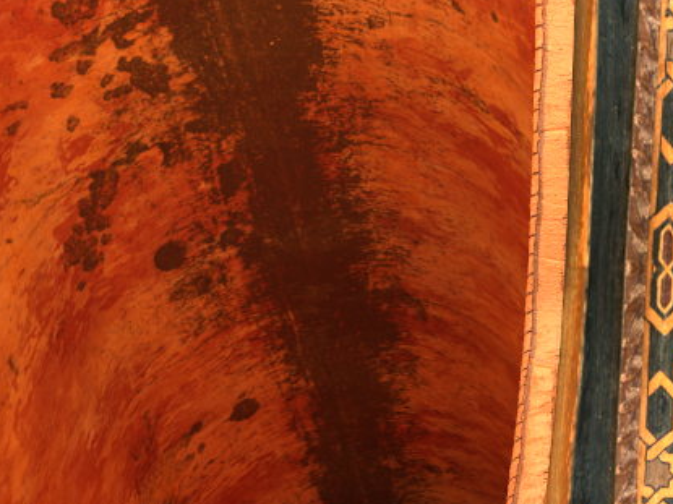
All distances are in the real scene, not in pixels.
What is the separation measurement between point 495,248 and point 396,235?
55 cm

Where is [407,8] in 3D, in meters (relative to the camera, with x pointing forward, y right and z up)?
(5.37, 0.26, 0.90)

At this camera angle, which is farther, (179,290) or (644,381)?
(179,290)

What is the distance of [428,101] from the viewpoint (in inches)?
224

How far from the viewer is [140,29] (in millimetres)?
5430

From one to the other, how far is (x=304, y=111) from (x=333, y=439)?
229cm

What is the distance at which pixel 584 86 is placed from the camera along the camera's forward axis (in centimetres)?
352

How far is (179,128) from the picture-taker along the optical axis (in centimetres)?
580

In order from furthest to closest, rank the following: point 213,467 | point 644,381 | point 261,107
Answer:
1. point 213,467
2. point 261,107
3. point 644,381

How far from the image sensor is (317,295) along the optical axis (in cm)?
674

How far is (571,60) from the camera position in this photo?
11.4 feet

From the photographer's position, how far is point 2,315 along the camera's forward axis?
533 cm

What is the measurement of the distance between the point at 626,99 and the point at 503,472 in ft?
14.3

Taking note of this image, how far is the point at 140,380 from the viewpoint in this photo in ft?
21.0

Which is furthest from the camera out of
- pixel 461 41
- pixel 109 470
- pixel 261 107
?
pixel 109 470

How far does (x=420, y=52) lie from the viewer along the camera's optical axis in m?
5.50

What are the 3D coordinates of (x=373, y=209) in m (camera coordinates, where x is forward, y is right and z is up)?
(6.35, 0.16, 0.19)

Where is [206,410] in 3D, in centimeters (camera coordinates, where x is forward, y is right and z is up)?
(687, -58, -75)

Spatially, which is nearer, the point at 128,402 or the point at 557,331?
the point at 557,331

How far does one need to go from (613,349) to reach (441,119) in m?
2.39

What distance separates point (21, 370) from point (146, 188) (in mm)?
873

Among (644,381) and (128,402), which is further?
(128,402)

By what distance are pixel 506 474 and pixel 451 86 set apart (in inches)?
109
